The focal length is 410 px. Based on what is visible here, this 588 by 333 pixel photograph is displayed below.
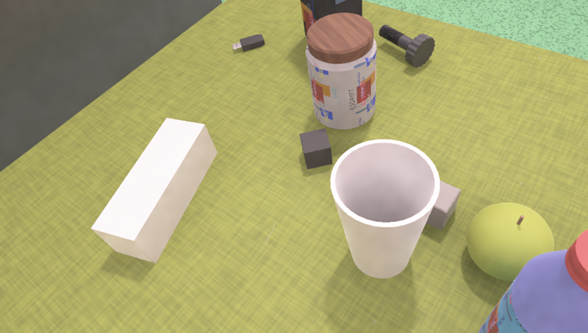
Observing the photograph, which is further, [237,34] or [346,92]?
[237,34]

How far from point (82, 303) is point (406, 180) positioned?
31.1 centimetres

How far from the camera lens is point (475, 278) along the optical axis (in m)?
0.343

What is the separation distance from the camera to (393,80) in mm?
500

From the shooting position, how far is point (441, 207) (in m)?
0.351

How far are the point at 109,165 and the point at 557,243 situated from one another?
18.27 inches

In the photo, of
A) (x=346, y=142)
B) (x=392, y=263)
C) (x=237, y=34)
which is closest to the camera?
(x=392, y=263)

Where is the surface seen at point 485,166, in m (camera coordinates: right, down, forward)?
(0.190, 0.000, 0.408)

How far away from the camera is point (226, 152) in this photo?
0.468 metres

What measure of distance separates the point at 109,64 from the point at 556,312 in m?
0.726

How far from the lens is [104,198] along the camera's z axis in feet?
1.487

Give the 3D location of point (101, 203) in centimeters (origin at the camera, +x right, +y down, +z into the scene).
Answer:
(-21.0, 4.0, 44.9)

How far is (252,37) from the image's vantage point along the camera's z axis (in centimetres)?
57.8

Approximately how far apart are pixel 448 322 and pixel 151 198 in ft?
0.907

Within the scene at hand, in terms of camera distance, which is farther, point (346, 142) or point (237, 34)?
point (237, 34)

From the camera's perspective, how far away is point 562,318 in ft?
0.665

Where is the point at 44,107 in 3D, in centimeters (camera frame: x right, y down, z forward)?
(-39.8, -9.5, 65.9)

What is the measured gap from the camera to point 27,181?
48.5 centimetres

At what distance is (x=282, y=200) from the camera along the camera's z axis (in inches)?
16.45

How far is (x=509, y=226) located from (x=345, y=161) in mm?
131

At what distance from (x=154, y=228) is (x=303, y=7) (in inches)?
13.37

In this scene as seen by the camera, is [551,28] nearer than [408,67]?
No

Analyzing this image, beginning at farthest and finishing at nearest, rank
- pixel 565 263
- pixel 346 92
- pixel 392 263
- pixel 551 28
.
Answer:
pixel 551 28, pixel 346 92, pixel 392 263, pixel 565 263
